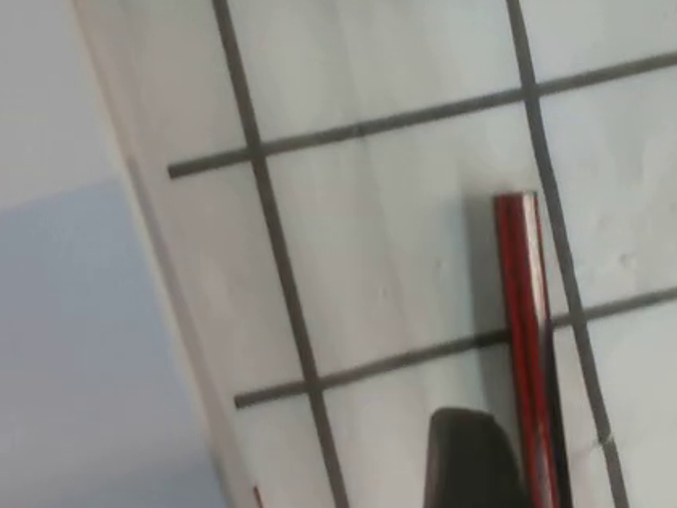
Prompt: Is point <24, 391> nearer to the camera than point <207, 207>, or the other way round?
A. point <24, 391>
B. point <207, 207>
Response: A.

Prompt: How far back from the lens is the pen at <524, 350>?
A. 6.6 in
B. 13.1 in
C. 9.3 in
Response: A.

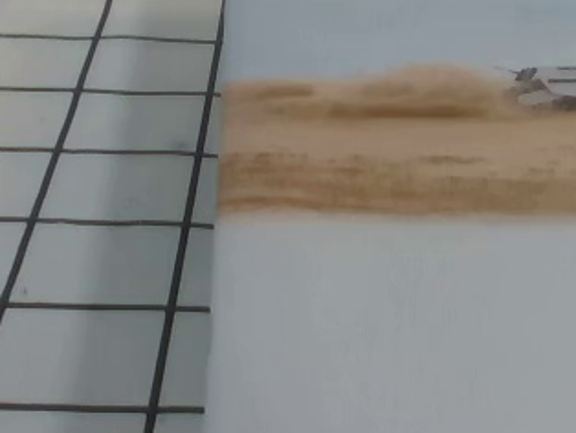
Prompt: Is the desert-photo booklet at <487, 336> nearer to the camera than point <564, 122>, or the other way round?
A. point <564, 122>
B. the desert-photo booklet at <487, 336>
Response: B.

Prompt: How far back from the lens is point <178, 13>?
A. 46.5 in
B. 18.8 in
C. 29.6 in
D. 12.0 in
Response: B.

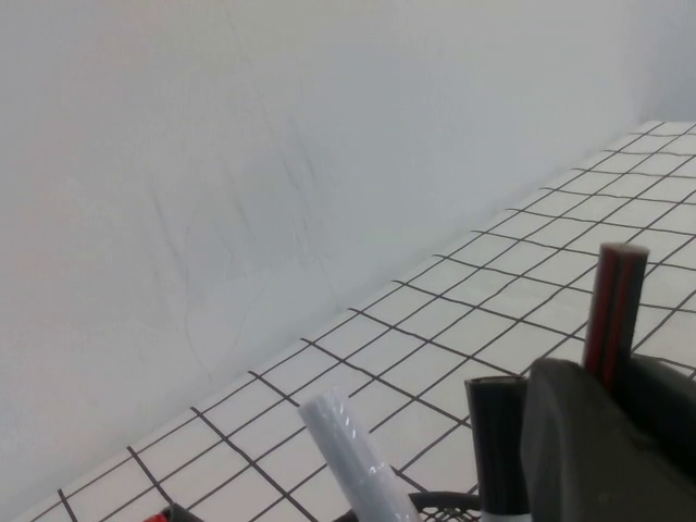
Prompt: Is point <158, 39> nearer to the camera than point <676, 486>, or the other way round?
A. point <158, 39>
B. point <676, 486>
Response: B.

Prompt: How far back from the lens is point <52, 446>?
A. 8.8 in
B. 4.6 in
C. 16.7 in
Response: C.

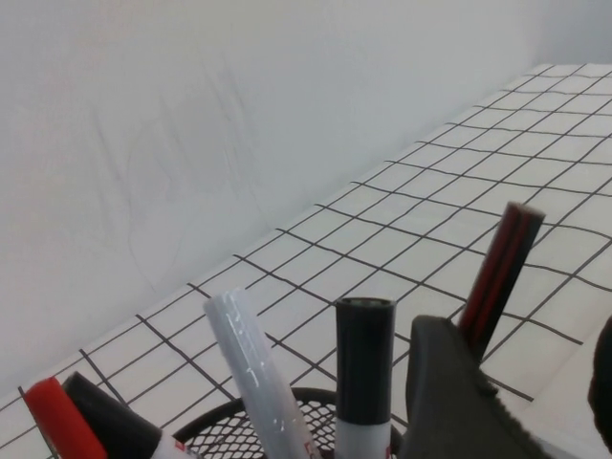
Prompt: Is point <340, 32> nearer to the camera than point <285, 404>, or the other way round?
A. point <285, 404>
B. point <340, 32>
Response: A.

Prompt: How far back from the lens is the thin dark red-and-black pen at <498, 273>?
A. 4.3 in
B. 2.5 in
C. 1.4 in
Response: A.

